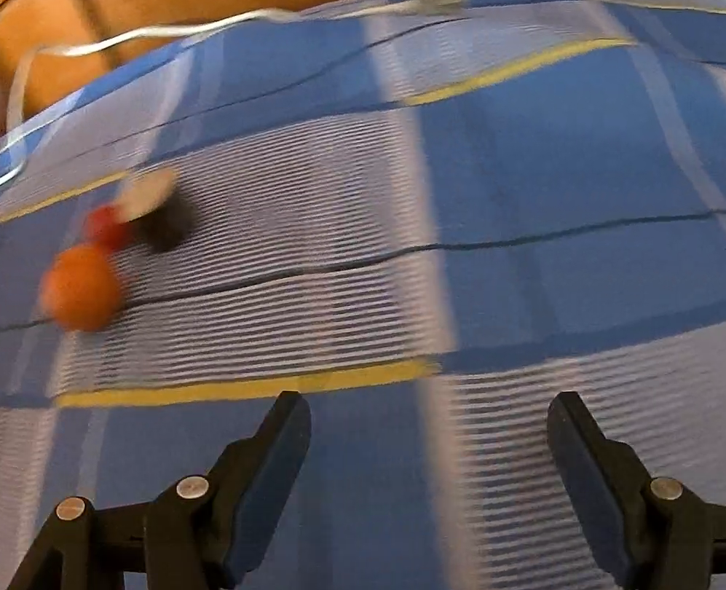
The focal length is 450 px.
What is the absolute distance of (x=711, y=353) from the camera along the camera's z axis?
0.11m

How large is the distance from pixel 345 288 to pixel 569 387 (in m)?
0.08

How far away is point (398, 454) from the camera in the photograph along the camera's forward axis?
121mm

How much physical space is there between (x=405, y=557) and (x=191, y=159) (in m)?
0.23

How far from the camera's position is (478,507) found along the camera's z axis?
0.347ft

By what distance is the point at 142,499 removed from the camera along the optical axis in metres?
0.13

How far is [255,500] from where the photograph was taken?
0.08 metres

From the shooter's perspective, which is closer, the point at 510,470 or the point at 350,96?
the point at 510,470

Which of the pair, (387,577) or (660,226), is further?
(660,226)

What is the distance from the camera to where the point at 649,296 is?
12.8cm

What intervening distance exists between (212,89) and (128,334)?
195 mm

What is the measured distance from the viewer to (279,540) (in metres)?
0.11

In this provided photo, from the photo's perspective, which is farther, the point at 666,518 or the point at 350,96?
the point at 350,96

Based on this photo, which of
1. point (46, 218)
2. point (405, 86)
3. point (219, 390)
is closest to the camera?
point (219, 390)

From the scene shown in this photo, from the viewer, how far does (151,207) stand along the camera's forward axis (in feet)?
0.59

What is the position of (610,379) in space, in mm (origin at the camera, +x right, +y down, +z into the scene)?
(72, 26, 116)

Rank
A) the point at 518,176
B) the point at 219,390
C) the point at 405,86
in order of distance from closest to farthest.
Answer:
the point at 219,390 → the point at 518,176 → the point at 405,86

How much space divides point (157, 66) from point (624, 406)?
0.42 meters

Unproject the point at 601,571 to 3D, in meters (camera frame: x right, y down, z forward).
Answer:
(0.057, 0.071, 0.086)

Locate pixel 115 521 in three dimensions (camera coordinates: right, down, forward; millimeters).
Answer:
(-50, 44, 70)

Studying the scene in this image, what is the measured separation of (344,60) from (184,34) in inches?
8.24

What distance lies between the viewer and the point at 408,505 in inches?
4.37

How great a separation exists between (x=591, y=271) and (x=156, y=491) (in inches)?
6.55
